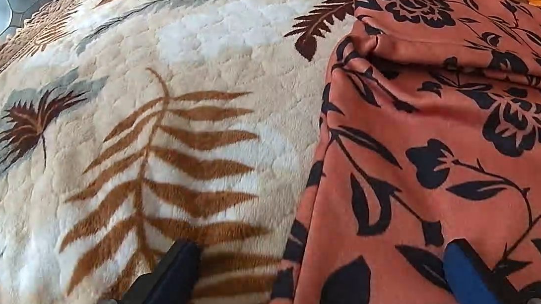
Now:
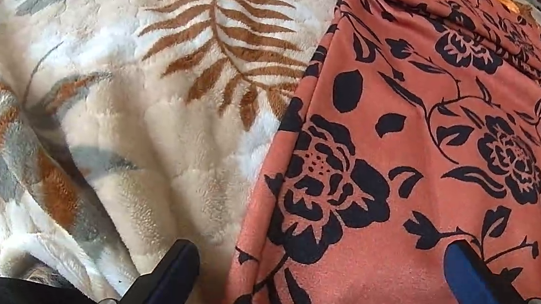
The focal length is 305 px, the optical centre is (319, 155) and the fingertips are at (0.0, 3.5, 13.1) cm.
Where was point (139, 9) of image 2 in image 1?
[59, 201]
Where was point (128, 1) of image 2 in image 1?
[50, 185]
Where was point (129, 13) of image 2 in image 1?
[50, 210]
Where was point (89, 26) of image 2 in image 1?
[25, 222]
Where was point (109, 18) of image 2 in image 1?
[35, 216]
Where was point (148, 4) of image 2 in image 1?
[70, 187]
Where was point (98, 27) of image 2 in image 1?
[29, 229]
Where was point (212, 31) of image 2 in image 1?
[137, 236]
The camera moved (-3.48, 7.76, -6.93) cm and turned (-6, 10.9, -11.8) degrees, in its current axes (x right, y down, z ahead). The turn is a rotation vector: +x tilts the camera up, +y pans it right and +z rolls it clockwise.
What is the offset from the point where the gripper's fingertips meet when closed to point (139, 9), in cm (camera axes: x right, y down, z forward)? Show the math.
In image 1: (59, 201)
Lens distortion: too large to triangulate
Depth by eye ~ 15.6 cm
Right of the camera ~ -11.7 cm
Down from the camera ~ -9.5 cm
Offset = (right, down, depth) - fingertips = (-11.7, -9.5, 15.6) - (0.0, 3.5, 13.1) = (-11.7, -13.0, 2.5) cm
Between the fingers? no
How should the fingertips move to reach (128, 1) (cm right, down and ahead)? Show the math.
In image 1: (50, 185)
Lens distortion: too large to triangulate
Depth by eye ~ 15.8 cm
Right of the camera ~ -13.1 cm
Down from the camera ~ -10.5 cm
Offset = (right, down, depth) - fingertips = (-13.1, -10.5, 15.8) - (0.0, 3.5, 13.1) = (-13.1, -14.0, 2.7) cm
Between the fingers? no
